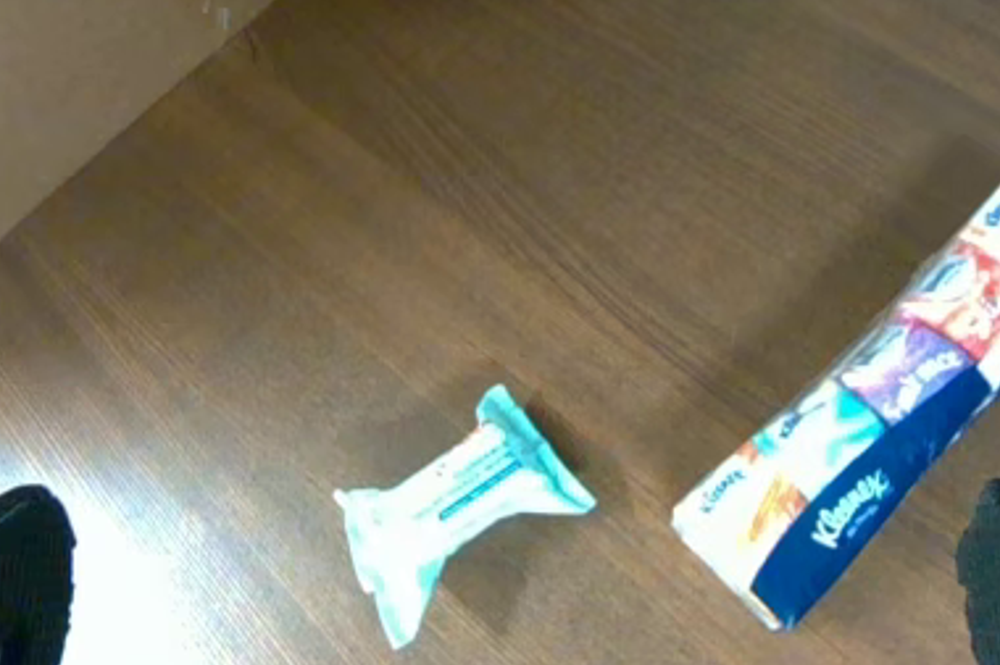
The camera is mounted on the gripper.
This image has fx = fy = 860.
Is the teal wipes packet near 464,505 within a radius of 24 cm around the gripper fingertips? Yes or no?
no
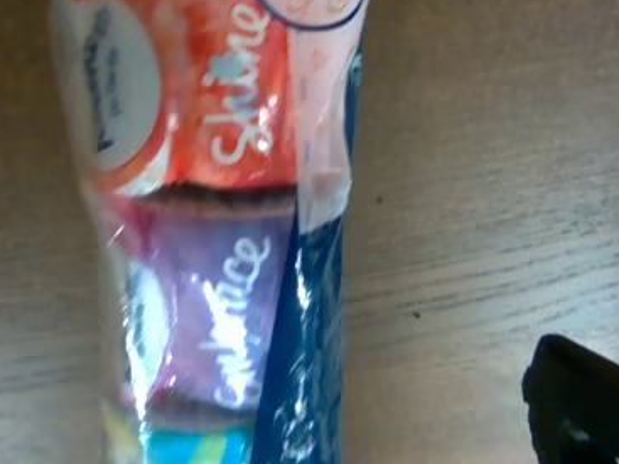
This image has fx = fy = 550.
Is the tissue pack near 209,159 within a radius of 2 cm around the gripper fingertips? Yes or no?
no
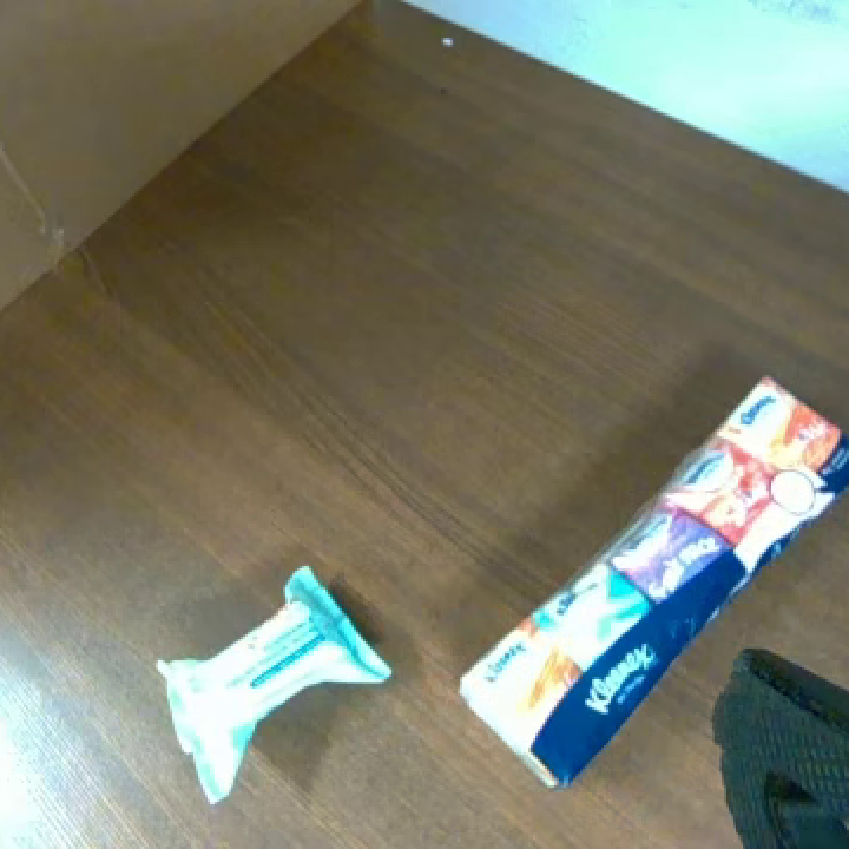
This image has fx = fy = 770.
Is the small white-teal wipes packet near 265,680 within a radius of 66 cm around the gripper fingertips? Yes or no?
yes
